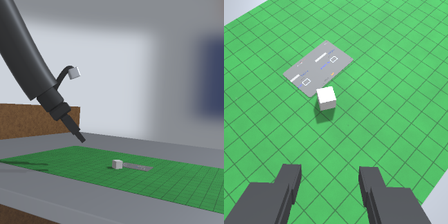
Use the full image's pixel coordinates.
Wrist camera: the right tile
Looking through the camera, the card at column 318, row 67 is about 27.1 centimeters away.
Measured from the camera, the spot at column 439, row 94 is 26.0 centimeters away.
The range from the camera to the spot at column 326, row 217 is 19.2 centimeters.
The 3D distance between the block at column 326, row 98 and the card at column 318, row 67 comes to 6.2 centimeters.
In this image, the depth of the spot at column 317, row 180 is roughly 20.7 centimeters.
